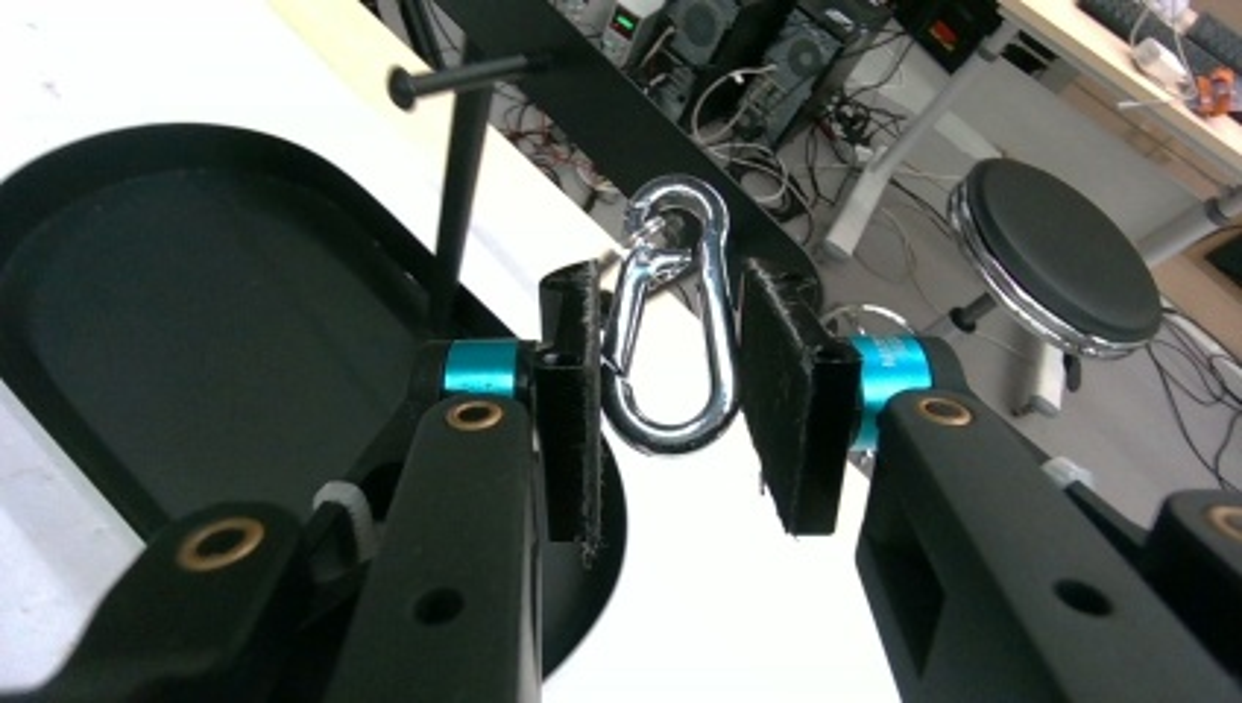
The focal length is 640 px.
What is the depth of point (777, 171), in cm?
157.1
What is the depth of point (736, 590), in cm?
29.8
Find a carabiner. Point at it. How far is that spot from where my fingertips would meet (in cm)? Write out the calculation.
Where the fingertips would meet: pixel (670, 388), depth ≈ 11.2 cm
Carabiner: pixel (683, 194), depth ≈ 11.1 cm
Ahead = object depth - fingertip depth = 11.1 - 11.2 = -0.1 cm
Right of the fingertips ≈ 0.2 cm
Down from the fingertips ≈ -3.4 cm
Straight-line distance = sqrt(ahead^2 + right^2 + down^2) = sqrt((-0.1)^2 + 0.2^2 + (-3.4)^2) = 3.4 cm
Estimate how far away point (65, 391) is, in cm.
24.1
